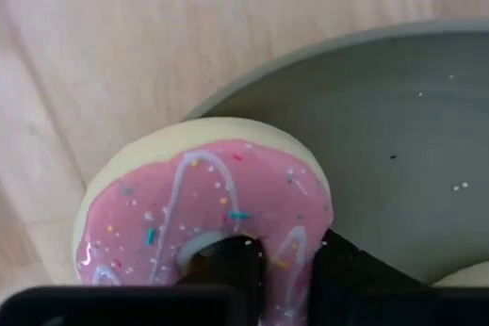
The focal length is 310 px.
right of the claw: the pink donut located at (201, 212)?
no
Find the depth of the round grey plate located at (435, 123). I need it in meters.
0.094 metres
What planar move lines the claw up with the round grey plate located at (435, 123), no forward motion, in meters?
right: 0.048 metres and up: 0.036 metres
